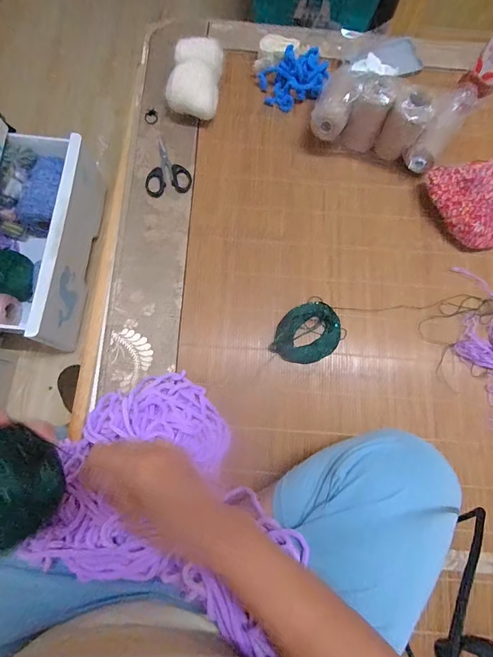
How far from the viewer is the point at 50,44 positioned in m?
1.316

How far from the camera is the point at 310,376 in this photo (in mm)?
528

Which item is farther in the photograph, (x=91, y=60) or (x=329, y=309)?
(x=91, y=60)

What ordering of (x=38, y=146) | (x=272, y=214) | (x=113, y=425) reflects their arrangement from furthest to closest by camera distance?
1. (x=38, y=146)
2. (x=272, y=214)
3. (x=113, y=425)

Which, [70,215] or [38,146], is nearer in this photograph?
[70,215]

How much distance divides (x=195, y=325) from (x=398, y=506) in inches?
14.03

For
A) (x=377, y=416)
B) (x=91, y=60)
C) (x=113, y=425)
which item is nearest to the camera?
(x=113, y=425)

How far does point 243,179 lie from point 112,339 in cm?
34.9

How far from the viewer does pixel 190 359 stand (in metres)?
0.533

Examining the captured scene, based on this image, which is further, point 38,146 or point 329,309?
point 38,146

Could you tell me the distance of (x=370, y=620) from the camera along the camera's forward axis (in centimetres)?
31.2

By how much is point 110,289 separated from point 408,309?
480mm

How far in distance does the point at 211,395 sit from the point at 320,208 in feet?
1.185

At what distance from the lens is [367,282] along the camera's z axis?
55.8 centimetres

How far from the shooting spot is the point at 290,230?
0.577 metres

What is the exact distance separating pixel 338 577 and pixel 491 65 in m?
0.770

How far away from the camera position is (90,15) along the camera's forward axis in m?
1.280

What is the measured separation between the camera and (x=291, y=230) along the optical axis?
1.892ft

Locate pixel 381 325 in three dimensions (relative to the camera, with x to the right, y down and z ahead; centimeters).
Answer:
(21.3, -0.4, 54.4)

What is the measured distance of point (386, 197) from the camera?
0.597 metres

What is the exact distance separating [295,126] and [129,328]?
471 mm

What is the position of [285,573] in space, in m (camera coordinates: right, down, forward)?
(0.031, 0.195, 0.274)

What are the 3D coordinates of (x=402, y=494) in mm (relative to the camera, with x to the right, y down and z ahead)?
(156, 167, 346)
